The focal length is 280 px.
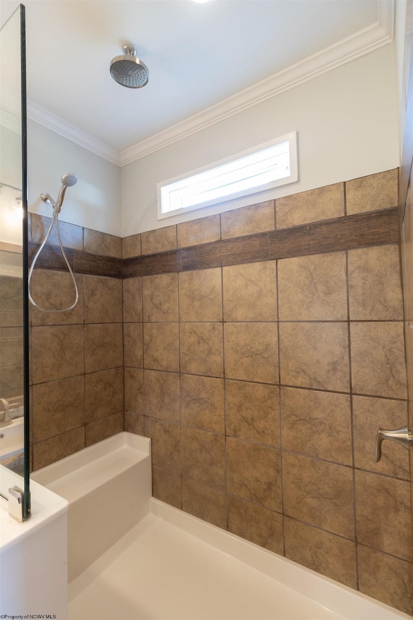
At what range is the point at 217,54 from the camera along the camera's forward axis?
1.30m

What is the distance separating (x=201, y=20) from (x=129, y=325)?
5.46ft

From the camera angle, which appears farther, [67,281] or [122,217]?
[122,217]

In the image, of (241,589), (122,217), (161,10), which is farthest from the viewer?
(122,217)

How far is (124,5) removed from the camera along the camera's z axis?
3.56ft

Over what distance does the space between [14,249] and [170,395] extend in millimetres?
1222

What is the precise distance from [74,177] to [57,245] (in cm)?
41

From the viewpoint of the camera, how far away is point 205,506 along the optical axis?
1651mm

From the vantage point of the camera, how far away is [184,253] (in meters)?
1.75

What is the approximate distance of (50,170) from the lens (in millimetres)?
1673

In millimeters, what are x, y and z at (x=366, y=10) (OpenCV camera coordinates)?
(645, -1210, 1127)

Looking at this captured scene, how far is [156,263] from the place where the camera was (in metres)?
1.89

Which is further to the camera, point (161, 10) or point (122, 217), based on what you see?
point (122, 217)

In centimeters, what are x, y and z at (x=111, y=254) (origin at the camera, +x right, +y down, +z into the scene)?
(-69, -40, 202)

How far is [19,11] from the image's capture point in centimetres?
82

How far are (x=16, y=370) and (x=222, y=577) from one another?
1482 mm

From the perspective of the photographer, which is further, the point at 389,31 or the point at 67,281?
the point at 67,281

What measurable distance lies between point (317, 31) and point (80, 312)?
6.13 feet

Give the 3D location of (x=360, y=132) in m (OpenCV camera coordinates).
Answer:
(0.69, -0.80, 1.25)

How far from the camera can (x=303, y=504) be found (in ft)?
4.41

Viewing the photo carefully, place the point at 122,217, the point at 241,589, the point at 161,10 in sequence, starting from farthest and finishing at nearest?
the point at 122,217, the point at 241,589, the point at 161,10

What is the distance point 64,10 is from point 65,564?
1961mm

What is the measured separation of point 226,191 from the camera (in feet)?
5.41
